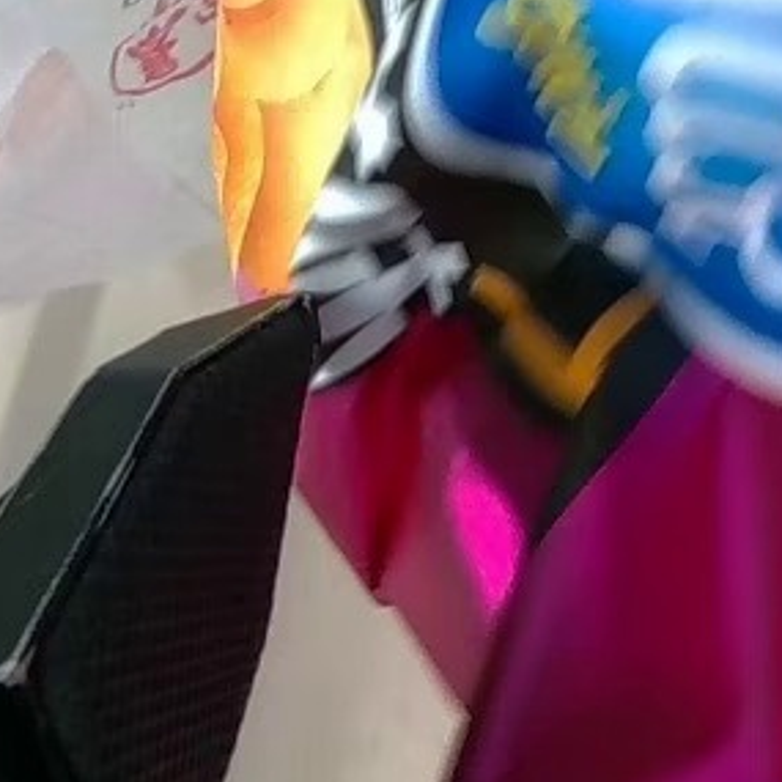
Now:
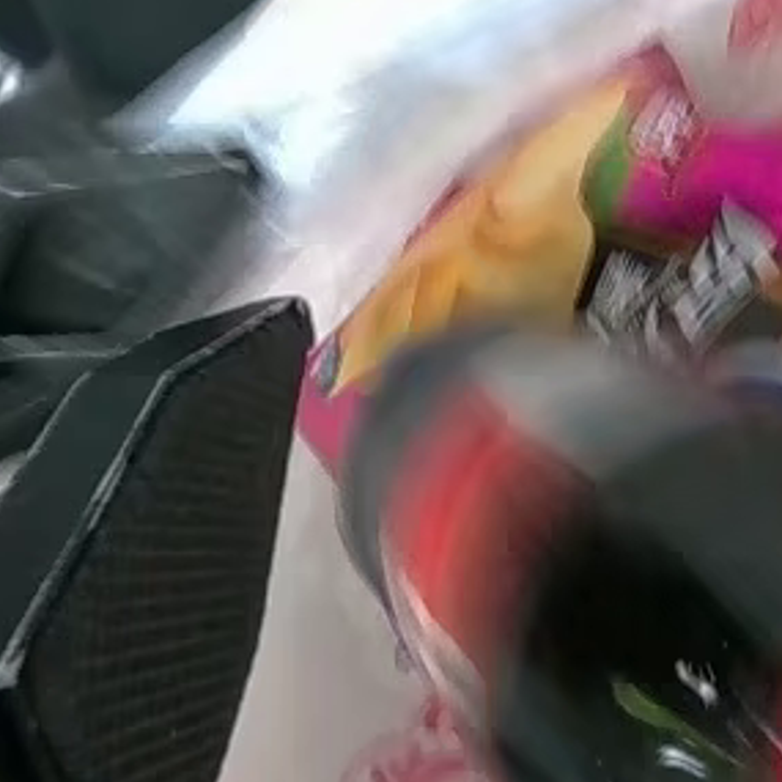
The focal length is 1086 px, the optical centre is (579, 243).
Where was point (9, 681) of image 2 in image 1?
on the gripper
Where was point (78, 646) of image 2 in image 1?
on the gripper
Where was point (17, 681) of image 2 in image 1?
on the gripper
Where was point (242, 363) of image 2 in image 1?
on the gripper
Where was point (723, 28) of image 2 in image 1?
out of view
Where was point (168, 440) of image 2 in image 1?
on the gripper
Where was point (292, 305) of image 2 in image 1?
on the gripper
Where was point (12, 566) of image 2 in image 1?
on the gripper
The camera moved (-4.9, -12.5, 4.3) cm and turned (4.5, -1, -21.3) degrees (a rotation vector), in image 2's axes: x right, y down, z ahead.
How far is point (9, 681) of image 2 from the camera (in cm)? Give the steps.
In image 1: it moves with the camera, so can't triangulate
Estimated depth ≈ 5.6 cm
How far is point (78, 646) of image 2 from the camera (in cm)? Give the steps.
In image 1: it moves with the camera, so can't triangulate
Estimated depth ≈ 6.0 cm
